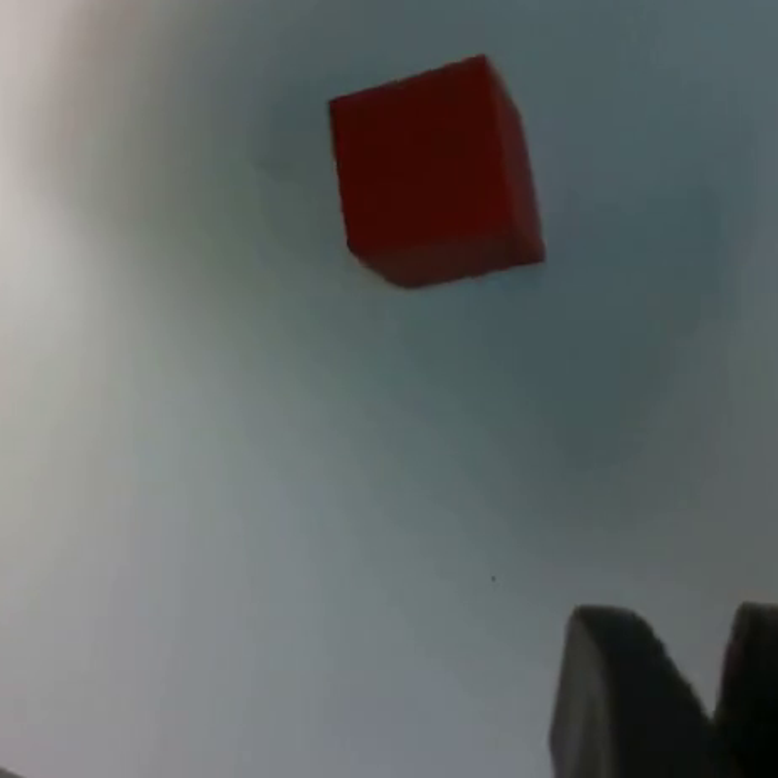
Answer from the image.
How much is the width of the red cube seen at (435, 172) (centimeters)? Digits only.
6.0

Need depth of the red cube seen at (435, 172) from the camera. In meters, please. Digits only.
0.292

